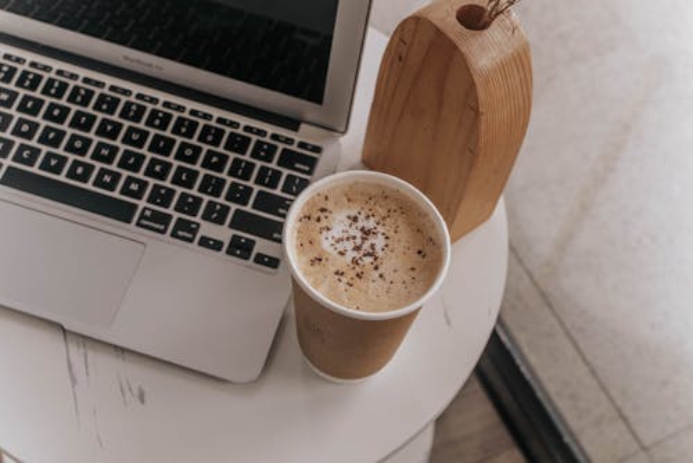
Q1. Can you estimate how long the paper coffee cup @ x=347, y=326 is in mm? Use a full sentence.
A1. The actual length of the paper coffee cup @ x=347, y=326 is close to 116mm.

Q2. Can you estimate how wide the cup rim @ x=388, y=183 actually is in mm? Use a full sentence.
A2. The span of the cup rim @ x=388, y=183 from edge to edge is 96mm.

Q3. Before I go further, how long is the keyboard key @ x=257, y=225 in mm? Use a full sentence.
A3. The longest measurement of the keyboard key @ x=257, y=225 is around 32mm.

